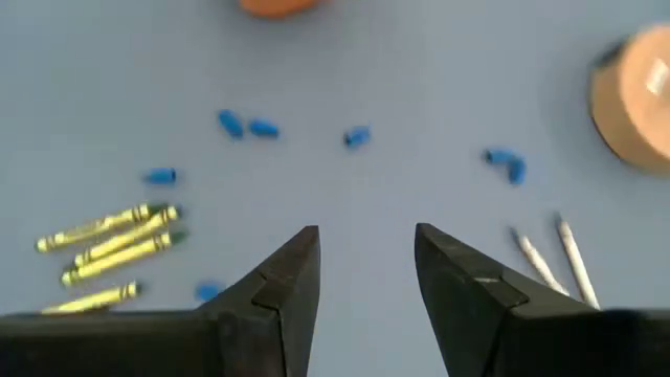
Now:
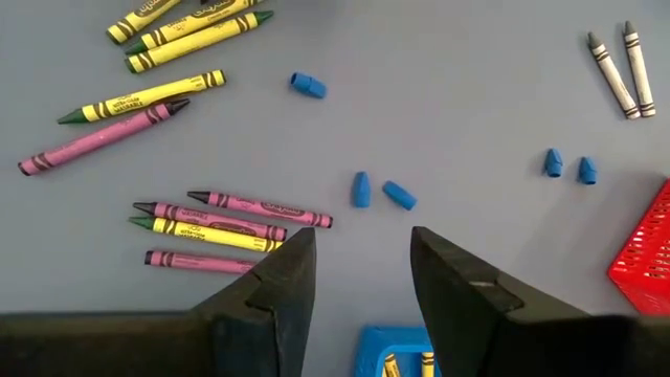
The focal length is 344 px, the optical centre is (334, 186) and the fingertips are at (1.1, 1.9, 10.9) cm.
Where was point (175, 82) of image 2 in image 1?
[94, 295]
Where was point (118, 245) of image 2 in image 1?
out of view
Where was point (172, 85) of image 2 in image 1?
[93, 297]
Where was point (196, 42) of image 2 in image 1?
[117, 260]
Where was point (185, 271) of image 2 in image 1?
out of view
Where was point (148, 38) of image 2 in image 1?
[79, 257]
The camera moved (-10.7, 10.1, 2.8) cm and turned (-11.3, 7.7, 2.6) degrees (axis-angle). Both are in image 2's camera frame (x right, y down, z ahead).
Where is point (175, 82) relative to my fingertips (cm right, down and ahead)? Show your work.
Match in image 1: (94, 295)
Lens distortion: small
Without the rotation = (94, 295) rotated by (11.3, -7.7, -2.6) degrees = (36, 244)
Parallax in y = 244 - 82 = 162 px
Pixels from centre = 244 - 186 = 58 px
Depth = (focal length · move down - pixels from centre · move ahead) / parallax = (344 · 10.1 - 58 · 2.8) / 162 = (3474.4 - 162.4) / 162 = 3312 / 162 = 20.4 cm
Right of the camera = (x - centre x) · depth / focal length = (175 - 334) · 20.4 / 344 = -9.4 cm
Down from the camera = (y - centre y) · depth / focal length = (82 - 186) · 20.4 / 344 = -6.2 cm
From the fingertips = (right, down, depth) - fingertips = (-9.4, -6.2, 20.4) - (1.1, 1.9, 10.9) = (-10.5, -8.1, 9.5) cm
If I closed now, would that point be between the fingertips? no
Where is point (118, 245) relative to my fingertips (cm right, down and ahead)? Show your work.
Match in image 1: out of view, so can't triangulate
Depth ≈ 20.1 cm
Right of the camera = (x - centre x) · depth / focal length = (118 - 334) · 20.1 / 344 = -12.6 cm
Down from the camera = (y - centre y) · depth / focal length = (245 - 186) · 20.1 / 344 = 3.4 cm
From the fingertips = (right, down, depth) - fingertips = (-12.6, 3.4, 20.1) - (1.1, 1.9, 10.9) = (-13.7, 1.5, 9.2) cm
If I closed now, would that point be between the fingertips? no
